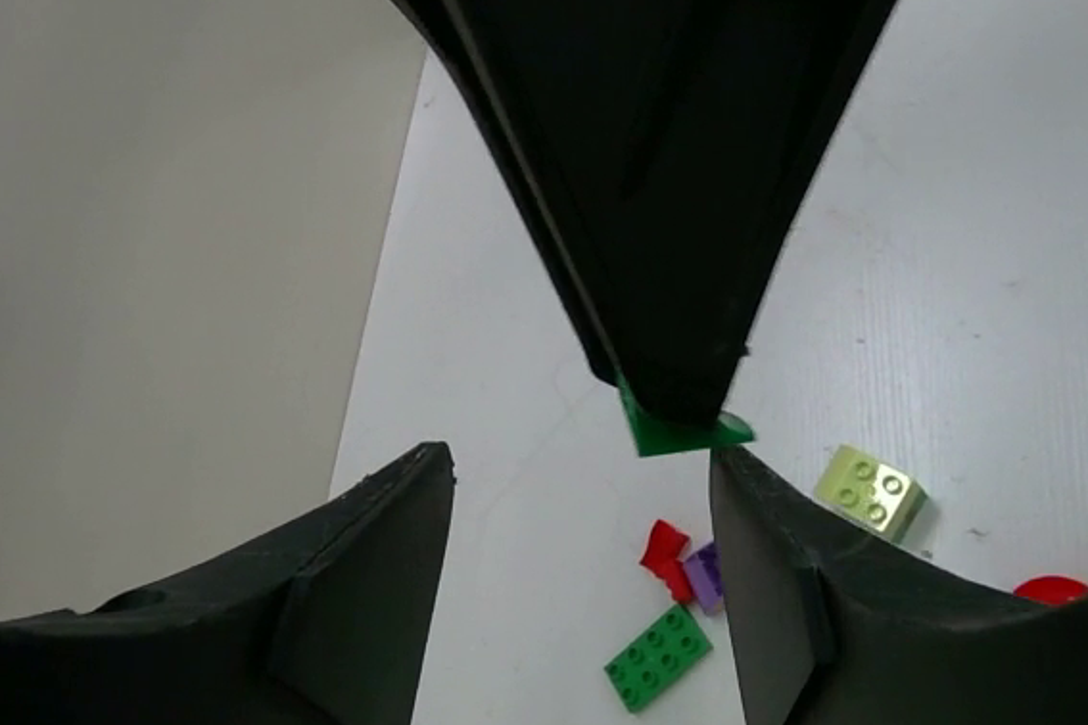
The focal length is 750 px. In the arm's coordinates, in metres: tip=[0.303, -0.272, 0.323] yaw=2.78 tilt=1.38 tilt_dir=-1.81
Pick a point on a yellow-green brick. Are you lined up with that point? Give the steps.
Yellow-green brick: at (872, 491)
Where the gripper would land if it went straight down: (922, 628)
Error right in the image: about -0.004 m
Error up in the image: about 0.062 m
Image right, in the arm's axes = (cos(yaw), sin(yaw)) = (cos(2.78), sin(2.78)) = (-0.935, 0.354)
Image up, in the arm's axes = (-sin(yaw), cos(yaw)) = (-0.354, -0.935)
Move = error right * image right + error up * image up = -0.004 * (-0.935, 0.354) + 0.062 * (-0.354, -0.935) = (-0.018, -0.059) m
New position = tip + move = (0.303, -0.272) + (-0.018, -0.059) = (0.285, -0.331) m
Length of the move = sqrt((-0.018)^2 + (-0.059)^2) = 0.062 m
Lined up (within 0.02 m)? 0.062 >= 0.02, so no
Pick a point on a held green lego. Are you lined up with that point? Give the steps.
Held green lego: at (680, 424)
Where the gripper would land if it went straight down: (922, 628)
Error right in the image: about 0.033 m (as if seen from straight overhead; perspective puts the point's pixel left of the landing spot)
Error up in the image: about -0.007 m (as if seen from straight overhead; perspective puts the point's pixel above the landing spot)
Image right, in the arm's axes = (cos(yaw), sin(yaw)) = (cos(2.78), sin(2.78)) = (-0.935, 0.354)
Image up, in the arm's axes = (-sin(yaw), cos(yaw)) = (-0.354, -0.935)
Move = error right * image right + error up * image up = 0.033 * (-0.935, 0.354) + (-0.007) * (-0.354, -0.935) = (-0.028, 0.018) m
New position = tip + move = (0.303, -0.272) + (-0.028, 0.018) = (0.275, -0.254) m
Length of the move = sqrt((-0.028)^2 + 0.018^2) = 0.033 m
Lined up (within 0.02 m)? 0.033 >= 0.02, so no
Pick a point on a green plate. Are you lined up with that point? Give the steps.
Green plate: at (659, 656)
Where the gripper would land if it went straight down: (922, 628)
Error right in the image: about -0.146 m
Error up in the image: about -0.006 m
Image right, in the arm's axes = (cos(yaw), sin(yaw)) = (cos(2.78), sin(2.78)) = (-0.935, 0.354)
Image up, in the arm's axes = (-sin(yaw), cos(yaw)) = (-0.354, -0.935)
Move = error right * image right + error up * image up = -0.146 * (-0.935, 0.354) + (-0.006) * (-0.354, -0.935) = (0.139, -0.046) m
New position = tip + move = (0.303, -0.272) + (0.139, -0.046) = (0.442, -0.318) m
Length of the move = sqrt(0.139^2 + (-0.046)^2) = 0.146 m
Lined up (within 0.02 m)? 0.146 >= 0.02, so no
